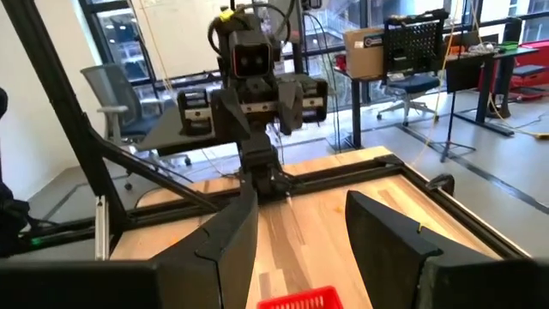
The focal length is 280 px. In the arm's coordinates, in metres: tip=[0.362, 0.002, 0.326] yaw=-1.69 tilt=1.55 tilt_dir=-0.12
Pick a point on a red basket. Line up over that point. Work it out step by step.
Red basket: at (324, 295)
Where the gripper would land: below the picture
Offset right in the picture ≈ 0.013 m
Offset up in the picture ≈ 0.195 m
Picture right, in the arm's axes = (cos(yaw), sin(yaw)) = (cos(-1.69), sin(-1.69)) = (-0.119, -0.993)
Picture up, in the arm's axes = (-sin(yaw), cos(yaw)) = (0.993, -0.119)
Move = offset right × picture right + offset up × picture up = 0.013 × (-0.119, -0.993) + 0.195 × (0.993, -0.119) = (0.192, -0.036) m
Target = tip + move = (0.362, 0.002) + (0.192, -0.036) = (0.554, -0.034) m
Length of the move = √(0.192² + (-0.036)²) = 0.195 m
Lined up already (within 0.02 m)? 0.195 ≥ 0.02, so no
